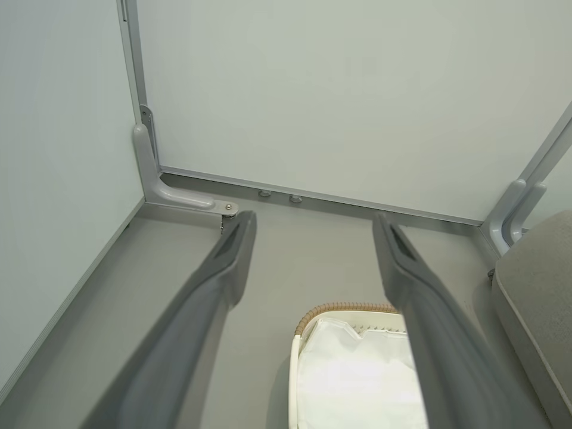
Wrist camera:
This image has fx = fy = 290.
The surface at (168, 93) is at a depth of 27 inches.
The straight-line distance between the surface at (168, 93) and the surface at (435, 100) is 24 inches.
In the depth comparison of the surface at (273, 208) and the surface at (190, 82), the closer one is the surface at (190, 82).
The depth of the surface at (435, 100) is 25 inches.
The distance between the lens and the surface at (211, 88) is 27 inches.
